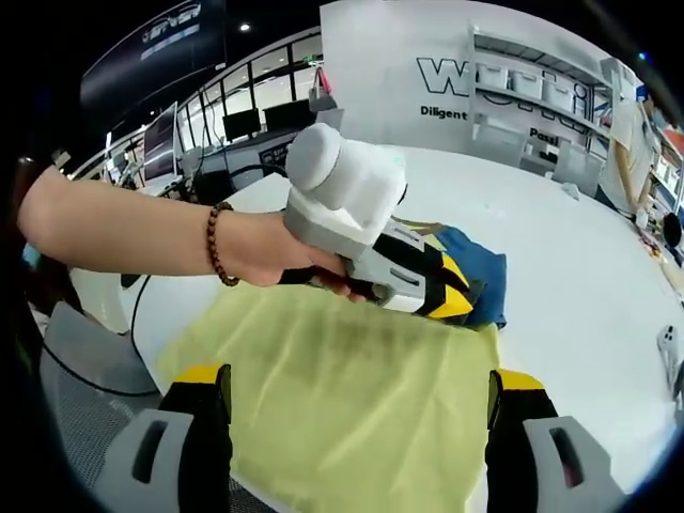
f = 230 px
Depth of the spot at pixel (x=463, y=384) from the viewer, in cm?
17.2 centimeters
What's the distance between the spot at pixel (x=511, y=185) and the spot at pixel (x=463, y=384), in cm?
66.6 centimeters
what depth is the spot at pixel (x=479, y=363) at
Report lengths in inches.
7.2 inches
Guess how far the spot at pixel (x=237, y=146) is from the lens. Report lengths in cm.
200.2 centimeters
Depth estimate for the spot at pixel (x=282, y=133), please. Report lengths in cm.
223.1 centimeters
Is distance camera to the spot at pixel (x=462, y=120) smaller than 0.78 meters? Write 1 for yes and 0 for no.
0
